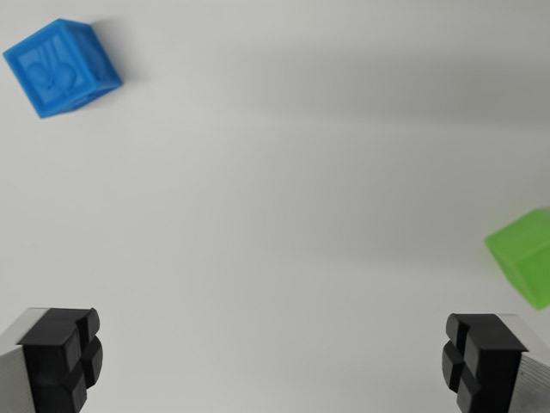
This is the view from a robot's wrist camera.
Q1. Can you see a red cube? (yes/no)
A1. no

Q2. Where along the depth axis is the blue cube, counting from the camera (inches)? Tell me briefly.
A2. 12.8 inches from the camera.

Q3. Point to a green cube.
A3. (524,254)

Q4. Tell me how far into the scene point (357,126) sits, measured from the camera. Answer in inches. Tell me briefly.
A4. Maybe 14.8 inches.

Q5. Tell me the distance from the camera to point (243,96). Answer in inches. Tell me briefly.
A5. Maybe 14.7 inches.

